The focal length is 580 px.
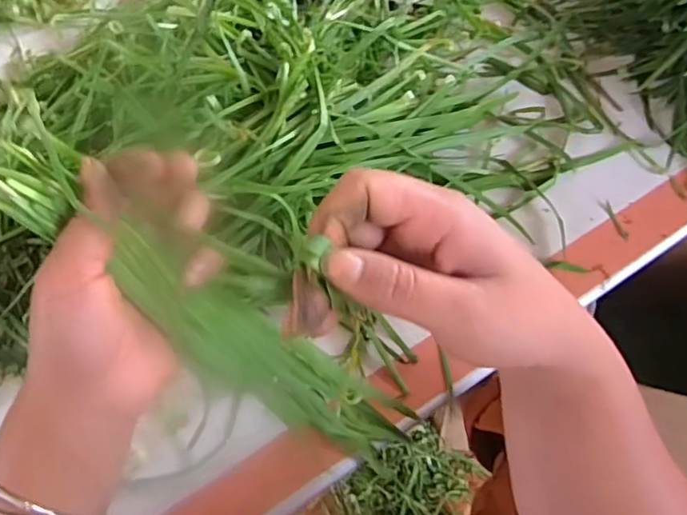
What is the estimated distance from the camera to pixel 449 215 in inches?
8.86

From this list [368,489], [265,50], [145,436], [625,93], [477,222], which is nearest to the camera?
[477,222]

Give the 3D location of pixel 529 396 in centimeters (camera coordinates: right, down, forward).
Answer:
(8.6, 6.5, 27.6)

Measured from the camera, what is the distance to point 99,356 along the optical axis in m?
0.249

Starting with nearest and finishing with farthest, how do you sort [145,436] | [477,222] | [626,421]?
[477,222] < [626,421] < [145,436]

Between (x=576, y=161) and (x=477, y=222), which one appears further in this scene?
(x=576, y=161)

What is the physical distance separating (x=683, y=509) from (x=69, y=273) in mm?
301

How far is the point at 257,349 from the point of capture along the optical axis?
11.55 inches

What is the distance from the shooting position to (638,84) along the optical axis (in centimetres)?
49.3

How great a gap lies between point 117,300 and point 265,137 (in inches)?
6.88

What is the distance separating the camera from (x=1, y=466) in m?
0.242

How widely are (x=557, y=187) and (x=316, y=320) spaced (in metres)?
0.277

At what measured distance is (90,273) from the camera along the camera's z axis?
9.37 inches

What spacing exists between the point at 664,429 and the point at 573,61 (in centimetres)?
60.0

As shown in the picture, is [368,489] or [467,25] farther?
[368,489]

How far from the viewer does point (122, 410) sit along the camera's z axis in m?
0.265

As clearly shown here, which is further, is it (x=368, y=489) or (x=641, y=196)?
(x=368, y=489)

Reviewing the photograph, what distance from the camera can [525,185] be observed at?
0.440 metres

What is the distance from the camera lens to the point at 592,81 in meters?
0.496

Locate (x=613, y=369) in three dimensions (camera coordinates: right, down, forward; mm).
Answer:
(118, 49, 263)

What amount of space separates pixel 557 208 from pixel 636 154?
0.087 m

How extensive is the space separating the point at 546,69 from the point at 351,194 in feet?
1.136

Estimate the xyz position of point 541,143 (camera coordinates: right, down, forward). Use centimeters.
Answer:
(15.3, -8.8, 46.0)
